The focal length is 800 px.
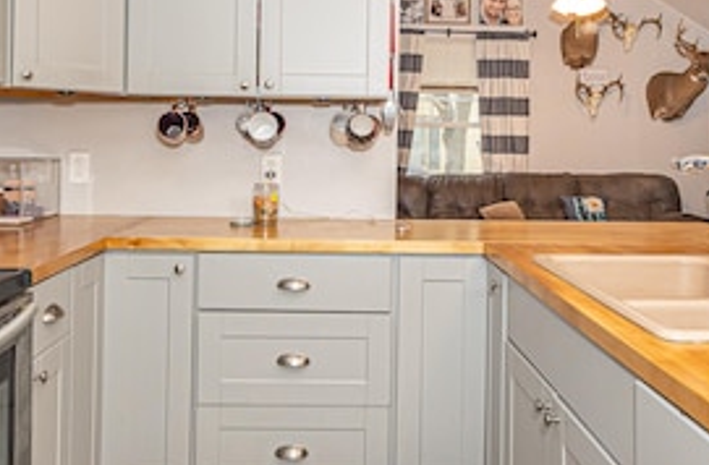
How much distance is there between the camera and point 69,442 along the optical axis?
223 centimetres

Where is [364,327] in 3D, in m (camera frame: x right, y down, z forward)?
(0.03, 0.28, 2.53)

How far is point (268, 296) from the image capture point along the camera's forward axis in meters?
2.50

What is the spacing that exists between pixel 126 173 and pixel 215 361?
0.91 metres

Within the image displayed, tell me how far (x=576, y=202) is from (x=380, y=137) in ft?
10.9

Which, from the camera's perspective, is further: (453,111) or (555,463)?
(453,111)

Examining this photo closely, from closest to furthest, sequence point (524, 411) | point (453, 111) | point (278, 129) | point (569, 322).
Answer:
1. point (569, 322)
2. point (524, 411)
3. point (278, 129)
4. point (453, 111)

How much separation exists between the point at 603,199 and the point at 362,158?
374cm

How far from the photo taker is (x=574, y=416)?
5.33 feet

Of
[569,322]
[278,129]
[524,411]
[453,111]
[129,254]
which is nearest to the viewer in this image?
[569,322]

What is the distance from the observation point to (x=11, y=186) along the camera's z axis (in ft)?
8.96

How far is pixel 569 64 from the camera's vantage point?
6.56 metres

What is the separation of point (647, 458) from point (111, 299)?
1709 mm

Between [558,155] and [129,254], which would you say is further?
[558,155]

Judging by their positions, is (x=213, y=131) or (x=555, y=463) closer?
(x=555, y=463)

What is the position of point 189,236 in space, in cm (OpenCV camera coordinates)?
(-51, 0, 249)

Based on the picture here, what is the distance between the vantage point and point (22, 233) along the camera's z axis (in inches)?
97.3

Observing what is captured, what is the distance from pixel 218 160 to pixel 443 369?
1159 mm

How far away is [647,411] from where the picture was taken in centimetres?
123

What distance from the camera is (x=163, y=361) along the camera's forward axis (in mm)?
2508

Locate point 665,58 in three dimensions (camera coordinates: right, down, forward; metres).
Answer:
(2.62, -1.48, 6.66)

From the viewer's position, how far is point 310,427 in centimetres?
257

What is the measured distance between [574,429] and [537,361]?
0.31 m
